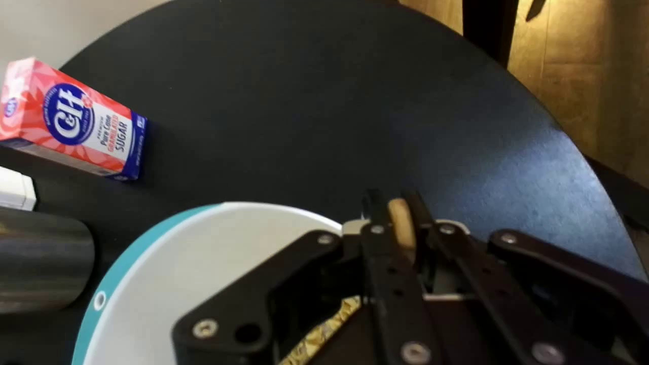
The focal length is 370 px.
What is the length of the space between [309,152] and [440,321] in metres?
0.387

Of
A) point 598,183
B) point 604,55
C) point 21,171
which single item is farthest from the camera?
point 604,55

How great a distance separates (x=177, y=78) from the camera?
0.580m

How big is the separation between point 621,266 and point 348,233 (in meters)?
0.319

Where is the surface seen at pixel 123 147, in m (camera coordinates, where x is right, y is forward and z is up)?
(-0.286, 0.523, 0.050)

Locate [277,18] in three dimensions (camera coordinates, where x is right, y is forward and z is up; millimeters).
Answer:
(-72, 542, 240)

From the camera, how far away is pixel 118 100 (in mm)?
612

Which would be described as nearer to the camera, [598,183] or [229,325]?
[229,325]

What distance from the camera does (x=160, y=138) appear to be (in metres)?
0.559

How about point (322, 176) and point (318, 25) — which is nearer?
point (322, 176)

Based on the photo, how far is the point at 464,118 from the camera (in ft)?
1.341

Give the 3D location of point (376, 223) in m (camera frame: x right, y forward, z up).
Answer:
(0.017, 0.131, -0.014)

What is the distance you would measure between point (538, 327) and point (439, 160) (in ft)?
1.123

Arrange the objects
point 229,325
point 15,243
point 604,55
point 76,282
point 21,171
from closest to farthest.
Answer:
1. point 229,325
2. point 15,243
3. point 76,282
4. point 21,171
5. point 604,55

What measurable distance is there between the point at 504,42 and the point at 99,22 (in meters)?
0.935

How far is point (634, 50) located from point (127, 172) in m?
1.345

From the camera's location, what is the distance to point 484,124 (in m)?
0.400

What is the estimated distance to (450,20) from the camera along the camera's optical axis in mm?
1333

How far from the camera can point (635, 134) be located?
3.341 feet

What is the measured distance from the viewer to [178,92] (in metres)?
0.572

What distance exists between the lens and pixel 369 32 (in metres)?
0.481

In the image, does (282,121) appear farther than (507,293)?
Yes

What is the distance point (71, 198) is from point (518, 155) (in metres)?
0.638
